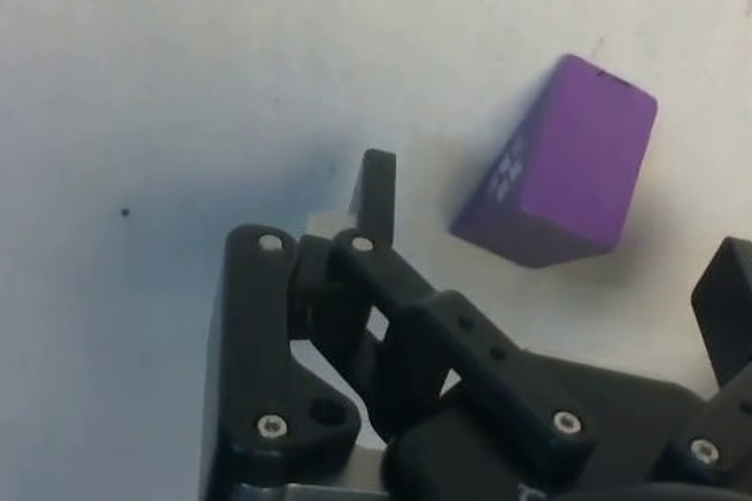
Where along the depth axis is the purple block, counting from the camera?
236 mm
Looking at the picture, what's the actual width of the purple block?
34 mm
In the real world, how long is the purple block?
56 mm
